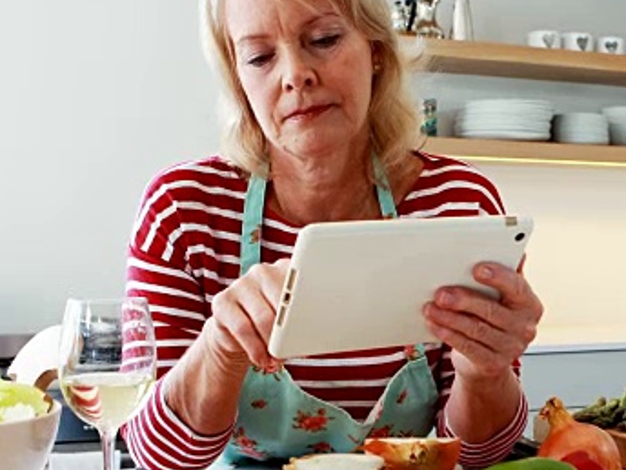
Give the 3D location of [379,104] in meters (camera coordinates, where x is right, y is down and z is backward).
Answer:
(0.11, -0.21, -1.65)

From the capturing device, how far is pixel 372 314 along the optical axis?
1.05 metres

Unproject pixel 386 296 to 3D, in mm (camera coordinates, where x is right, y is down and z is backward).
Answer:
(73, 60, -1033)

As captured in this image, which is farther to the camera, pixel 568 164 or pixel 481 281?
pixel 568 164

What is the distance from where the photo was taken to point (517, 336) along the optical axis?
1.14m

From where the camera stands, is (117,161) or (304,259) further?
(117,161)

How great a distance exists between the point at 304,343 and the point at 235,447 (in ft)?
1.71

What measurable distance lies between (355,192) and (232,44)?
0.29m

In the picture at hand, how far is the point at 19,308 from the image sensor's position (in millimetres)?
2936

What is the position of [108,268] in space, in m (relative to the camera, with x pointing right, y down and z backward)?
(-0.58, 0.10, -3.02)

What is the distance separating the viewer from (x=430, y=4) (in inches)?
125

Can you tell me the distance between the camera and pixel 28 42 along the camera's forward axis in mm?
2985

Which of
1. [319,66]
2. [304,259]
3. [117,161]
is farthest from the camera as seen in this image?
[117,161]

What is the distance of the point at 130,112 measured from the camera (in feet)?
10.1

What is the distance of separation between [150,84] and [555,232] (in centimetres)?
143

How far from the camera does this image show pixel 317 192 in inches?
62.6

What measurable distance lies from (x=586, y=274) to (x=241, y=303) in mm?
2671

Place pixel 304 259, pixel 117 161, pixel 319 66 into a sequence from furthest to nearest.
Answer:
pixel 117 161
pixel 319 66
pixel 304 259

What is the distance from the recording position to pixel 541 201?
3.49m

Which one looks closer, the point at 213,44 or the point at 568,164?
the point at 213,44

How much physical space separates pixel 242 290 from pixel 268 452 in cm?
49

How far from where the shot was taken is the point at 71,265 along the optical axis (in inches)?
117

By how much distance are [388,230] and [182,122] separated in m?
2.23
